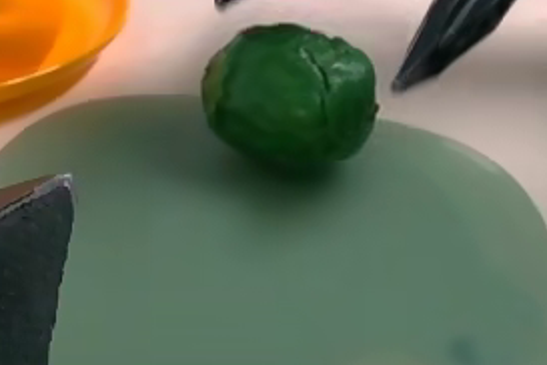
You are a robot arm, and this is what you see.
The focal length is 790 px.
In reality, the green ball is 0.062 m wide.
The camera is separated from the green ball by 0.270 m.
